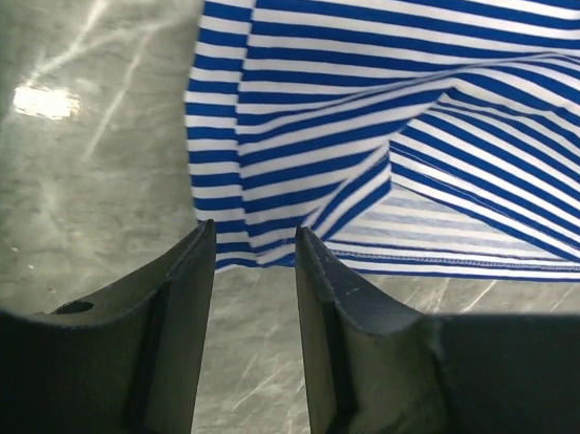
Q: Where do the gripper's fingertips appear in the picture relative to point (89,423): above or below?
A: above
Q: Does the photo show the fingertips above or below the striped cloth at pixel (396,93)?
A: below
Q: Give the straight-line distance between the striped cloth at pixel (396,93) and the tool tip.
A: 9.2 centimetres
